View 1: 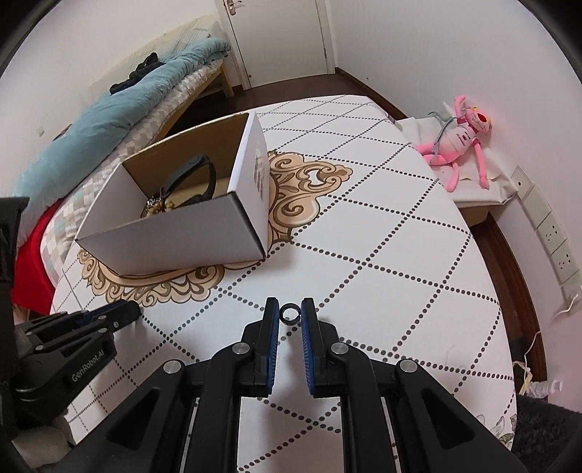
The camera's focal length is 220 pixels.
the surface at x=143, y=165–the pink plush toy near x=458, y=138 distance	768 millimeters.
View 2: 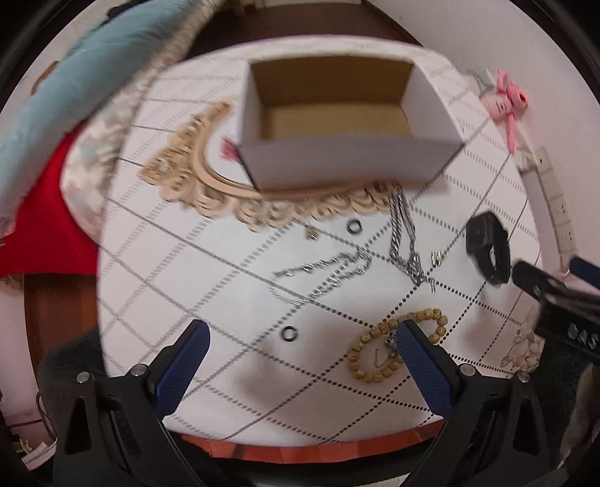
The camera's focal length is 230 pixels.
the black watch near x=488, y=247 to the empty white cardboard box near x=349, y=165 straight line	149 millimeters.
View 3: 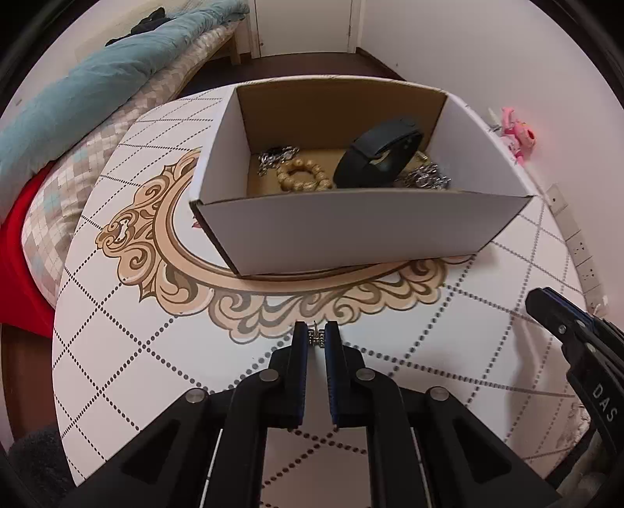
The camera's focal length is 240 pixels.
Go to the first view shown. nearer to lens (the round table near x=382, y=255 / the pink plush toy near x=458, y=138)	The round table.
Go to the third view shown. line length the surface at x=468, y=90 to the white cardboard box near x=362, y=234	1102 millimeters.
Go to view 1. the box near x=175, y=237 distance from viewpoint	144 millimeters.
